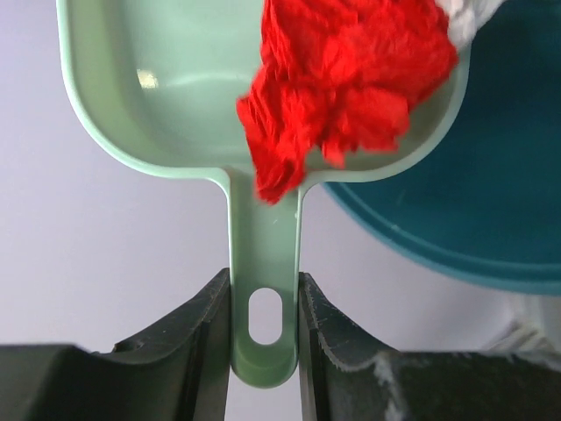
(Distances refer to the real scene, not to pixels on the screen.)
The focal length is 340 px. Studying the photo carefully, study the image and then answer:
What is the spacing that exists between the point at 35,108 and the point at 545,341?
636mm

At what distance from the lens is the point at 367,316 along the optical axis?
0.370 m

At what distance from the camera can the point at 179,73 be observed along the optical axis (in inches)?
5.15

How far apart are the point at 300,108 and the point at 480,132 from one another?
183 mm

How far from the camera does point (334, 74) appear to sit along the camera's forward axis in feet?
0.311

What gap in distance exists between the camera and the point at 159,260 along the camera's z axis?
1.137 feet

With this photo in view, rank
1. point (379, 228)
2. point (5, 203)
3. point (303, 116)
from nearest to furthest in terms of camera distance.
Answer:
point (303, 116) → point (379, 228) → point (5, 203)

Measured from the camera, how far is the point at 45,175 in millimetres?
320

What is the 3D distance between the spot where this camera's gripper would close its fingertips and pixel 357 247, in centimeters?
22.6

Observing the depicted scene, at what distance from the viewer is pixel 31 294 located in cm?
32.2

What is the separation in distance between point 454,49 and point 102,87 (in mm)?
117

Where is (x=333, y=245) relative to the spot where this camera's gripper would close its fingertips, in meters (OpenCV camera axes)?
(0.057, 0.008, 0.205)

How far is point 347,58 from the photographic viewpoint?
94mm

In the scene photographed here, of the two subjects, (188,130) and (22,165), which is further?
(22,165)

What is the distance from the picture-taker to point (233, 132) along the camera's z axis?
135mm

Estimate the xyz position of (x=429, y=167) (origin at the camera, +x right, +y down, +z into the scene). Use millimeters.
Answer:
(93, -30, 220)

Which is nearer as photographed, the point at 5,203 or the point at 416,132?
the point at 416,132

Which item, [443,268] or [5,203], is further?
[5,203]

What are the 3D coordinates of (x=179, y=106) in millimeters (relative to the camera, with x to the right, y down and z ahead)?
(-42, -42, 134)

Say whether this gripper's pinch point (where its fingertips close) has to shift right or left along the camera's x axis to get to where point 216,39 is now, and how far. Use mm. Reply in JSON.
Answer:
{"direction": "left", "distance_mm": 18}

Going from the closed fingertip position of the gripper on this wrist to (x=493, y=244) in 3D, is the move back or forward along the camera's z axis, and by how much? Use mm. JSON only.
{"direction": "forward", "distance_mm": 19}

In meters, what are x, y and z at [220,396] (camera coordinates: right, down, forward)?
(-0.019, 0.053, 0.098)

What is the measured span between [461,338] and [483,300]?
0.058 metres

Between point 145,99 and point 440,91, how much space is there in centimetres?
11.0

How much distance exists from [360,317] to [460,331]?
6.02 inches

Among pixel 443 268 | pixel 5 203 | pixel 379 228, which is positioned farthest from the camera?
pixel 5 203

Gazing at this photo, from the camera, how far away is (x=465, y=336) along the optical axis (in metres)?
0.427
